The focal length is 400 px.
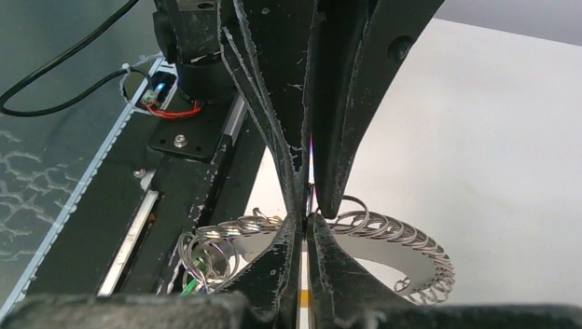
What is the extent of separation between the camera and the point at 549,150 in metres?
0.462

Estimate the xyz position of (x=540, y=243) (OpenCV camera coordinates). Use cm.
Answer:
(25.3, 8.0, 39.1)

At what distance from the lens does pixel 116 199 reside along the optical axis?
39.8 cm

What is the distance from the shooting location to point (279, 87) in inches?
4.55

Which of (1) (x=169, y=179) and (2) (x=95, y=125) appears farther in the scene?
(2) (x=95, y=125)

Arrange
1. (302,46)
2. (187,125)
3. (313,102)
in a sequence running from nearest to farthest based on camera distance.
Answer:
(302,46) < (313,102) < (187,125)

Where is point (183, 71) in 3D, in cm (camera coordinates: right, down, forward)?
(-11.2, -9.7, 42.7)

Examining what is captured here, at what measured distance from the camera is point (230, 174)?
436 millimetres

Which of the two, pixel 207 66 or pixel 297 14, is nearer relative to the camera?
pixel 297 14

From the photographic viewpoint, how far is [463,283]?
1.197ft

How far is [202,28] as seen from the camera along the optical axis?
0.368 metres

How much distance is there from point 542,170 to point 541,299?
15.8cm

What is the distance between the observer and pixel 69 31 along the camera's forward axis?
0.541 meters

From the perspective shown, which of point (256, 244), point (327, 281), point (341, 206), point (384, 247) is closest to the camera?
point (327, 281)

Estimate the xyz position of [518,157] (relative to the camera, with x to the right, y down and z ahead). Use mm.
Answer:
(265, -9, 454)

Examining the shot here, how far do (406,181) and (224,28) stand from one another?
32.8cm

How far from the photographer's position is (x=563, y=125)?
0.487 m

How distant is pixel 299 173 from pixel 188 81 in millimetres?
329

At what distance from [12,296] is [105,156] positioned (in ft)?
0.501

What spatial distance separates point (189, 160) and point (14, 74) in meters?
0.253

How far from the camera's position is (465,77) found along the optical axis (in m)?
0.529

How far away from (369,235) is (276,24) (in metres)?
0.105
